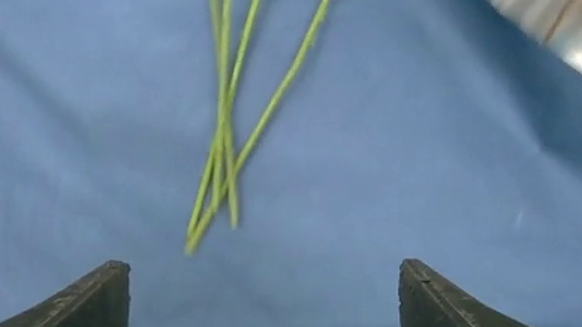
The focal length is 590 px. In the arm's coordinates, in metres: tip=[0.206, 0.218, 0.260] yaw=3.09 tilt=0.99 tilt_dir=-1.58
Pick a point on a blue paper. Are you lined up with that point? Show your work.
Blue paper: at (17, 145)
Spot straight below the gripper: (301, 268)
Offset right in the image ≈ -0.200 m
Offset up in the image ≈ 0.088 m
Image right, in the arm's axes = (cos(yaw), sin(yaw)) = (cos(3.09), sin(3.09)) = (-0.999, 0.052)
Image up, in the arm's axes = (-sin(yaw), cos(yaw)) = (-0.052, -0.999)
Move = offset right * image right + offset up * image up = -0.200 * (-0.999, 0.052) + 0.088 * (-0.052, -0.999) = (0.195, -0.098) m
Target = tip + move = (0.206, 0.218) + (0.195, -0.098) = (0.401, 0.120) m
Length of the move = sqrt(0.195^2 + (-0.098)^2) = 0.218 m
Lined up (within 0.02 m)? 0.218 >= 0.02, so no
